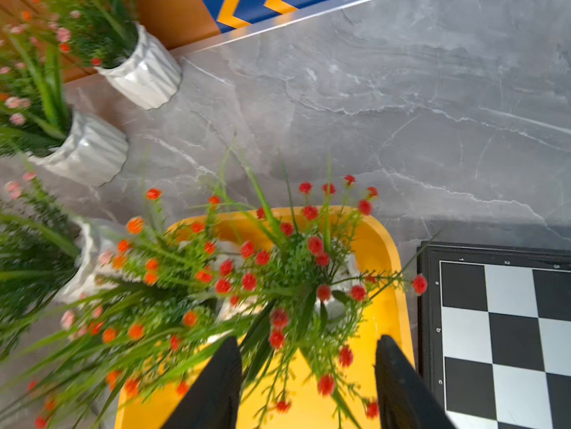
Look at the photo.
You're trying to reach the potted gypsophila seen at [87, 1]. Move left or right?
Answer: Left.
For the white faceted pot seen at [146, 77], what's the left/right correction for the gripper?
Answer: Left: 23.3 cm.
What advance is still needed to bring the fingertips level with the white faceted pot seen at [146, 77]?
Answer: ~37.4 cm.
